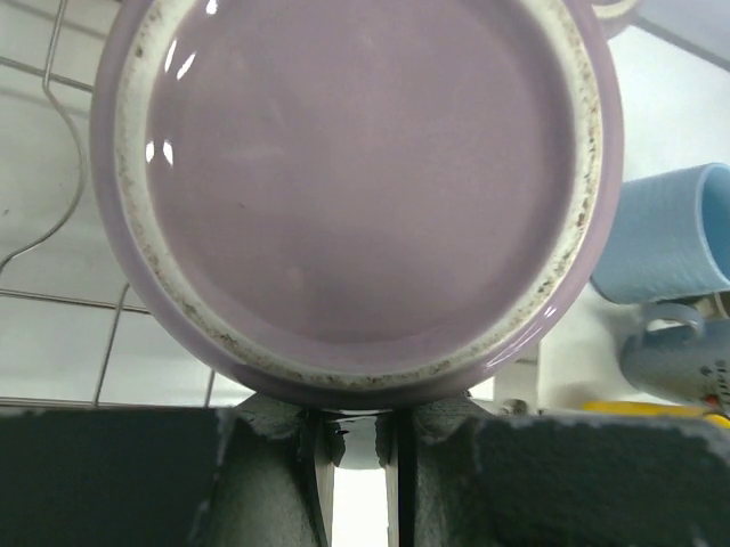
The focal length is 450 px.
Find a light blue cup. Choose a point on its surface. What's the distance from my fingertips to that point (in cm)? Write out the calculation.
Where the fingertips would meet: pixel (365, 332), depth: about 14.9 cm
Light blue cup: pixel (667, 247), depth: about 30.7 cm
Forward = object depth - fingertip depth = 30.7 - 14.9 = 15.8 cm
Right of the fingertips: about 21.0 cm
Down from the fingertips: about -3.9 cm
Distance = sqrt(forward^2 + right^2 + down^2) = sqrt(15.8^2 + 21.0^2 + (-3.9)^2) = 26.6 cm
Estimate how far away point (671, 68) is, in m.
0.470
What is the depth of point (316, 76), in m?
0.074
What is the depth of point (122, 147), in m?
0.073
